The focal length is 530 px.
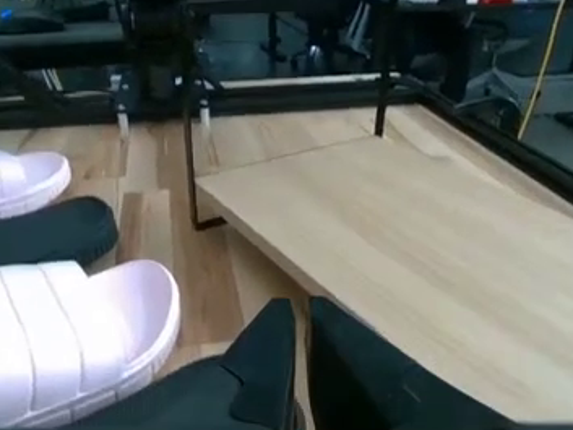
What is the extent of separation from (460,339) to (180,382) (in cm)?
13.7

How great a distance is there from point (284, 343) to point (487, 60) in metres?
4.08

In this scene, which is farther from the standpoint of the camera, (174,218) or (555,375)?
(174,218)

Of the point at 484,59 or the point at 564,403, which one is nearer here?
the point at 564,403

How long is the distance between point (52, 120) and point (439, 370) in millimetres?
611

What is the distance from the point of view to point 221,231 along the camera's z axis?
445 mm

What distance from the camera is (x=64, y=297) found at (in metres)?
0.27

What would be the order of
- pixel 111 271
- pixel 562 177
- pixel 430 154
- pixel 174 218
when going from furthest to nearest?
pixel 430 154, pixel 562 177, pixel 174 218, pixel 111 271

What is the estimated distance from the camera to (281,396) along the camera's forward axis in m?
0.06

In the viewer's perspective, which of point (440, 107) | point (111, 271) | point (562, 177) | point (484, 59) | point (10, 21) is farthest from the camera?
point (484, 59)

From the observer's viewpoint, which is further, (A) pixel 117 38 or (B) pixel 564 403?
(A) pixel 117 38

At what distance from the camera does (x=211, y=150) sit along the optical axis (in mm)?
613

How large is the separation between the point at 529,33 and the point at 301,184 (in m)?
3.68

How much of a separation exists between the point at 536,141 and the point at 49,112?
9.943 ft

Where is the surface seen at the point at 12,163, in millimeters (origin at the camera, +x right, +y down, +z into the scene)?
(-242, -46, 451)

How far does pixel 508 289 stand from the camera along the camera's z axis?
0.981ft

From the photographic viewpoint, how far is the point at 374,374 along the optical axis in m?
0.07

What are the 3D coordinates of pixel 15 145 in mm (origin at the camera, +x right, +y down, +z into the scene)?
(-330, -85, 623)

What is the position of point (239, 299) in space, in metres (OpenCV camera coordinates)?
(-0.033, 0.058, 0.361)

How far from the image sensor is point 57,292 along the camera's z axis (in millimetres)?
276

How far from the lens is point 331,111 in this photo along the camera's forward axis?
0.74 meters

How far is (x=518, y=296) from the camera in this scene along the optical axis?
295mm

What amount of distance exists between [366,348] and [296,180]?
349 millimetres
